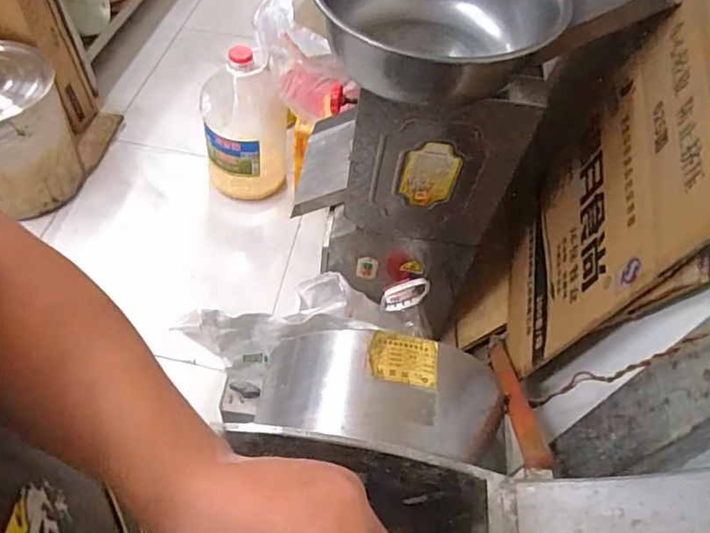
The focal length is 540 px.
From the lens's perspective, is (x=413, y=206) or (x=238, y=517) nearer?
(x=238, y=517)

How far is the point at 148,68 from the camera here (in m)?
2.27

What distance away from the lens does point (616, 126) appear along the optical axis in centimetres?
93.0

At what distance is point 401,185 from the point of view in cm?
104.2

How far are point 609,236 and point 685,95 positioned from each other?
21.5 cm

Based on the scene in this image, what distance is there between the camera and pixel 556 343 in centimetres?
93.6

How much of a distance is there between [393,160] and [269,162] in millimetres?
818

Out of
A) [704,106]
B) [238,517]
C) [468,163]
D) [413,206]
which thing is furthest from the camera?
[413,206]

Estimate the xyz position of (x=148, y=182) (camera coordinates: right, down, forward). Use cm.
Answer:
(-72.2, -29.3, 180.7)

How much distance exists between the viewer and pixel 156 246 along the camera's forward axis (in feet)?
5.87

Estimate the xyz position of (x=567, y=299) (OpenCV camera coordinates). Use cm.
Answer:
(35.1, 5.4, 92.8)

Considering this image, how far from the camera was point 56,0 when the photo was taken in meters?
1.61

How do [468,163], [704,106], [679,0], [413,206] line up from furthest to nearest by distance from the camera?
[413,206]
[468,163]
[679,0]
[704,106]

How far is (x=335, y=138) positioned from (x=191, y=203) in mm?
661

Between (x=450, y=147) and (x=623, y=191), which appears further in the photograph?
(x=450, y=147)

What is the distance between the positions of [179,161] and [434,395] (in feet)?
4.79

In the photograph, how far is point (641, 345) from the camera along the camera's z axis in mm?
795

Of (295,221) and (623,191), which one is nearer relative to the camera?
(623,191)

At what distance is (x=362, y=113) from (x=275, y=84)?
0.75m

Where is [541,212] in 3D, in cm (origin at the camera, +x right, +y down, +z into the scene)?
(37.4, -11.1, 112.0)

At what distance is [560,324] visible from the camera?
3.040 feet

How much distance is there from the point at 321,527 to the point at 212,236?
1.68 m

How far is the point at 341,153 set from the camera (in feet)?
4.56
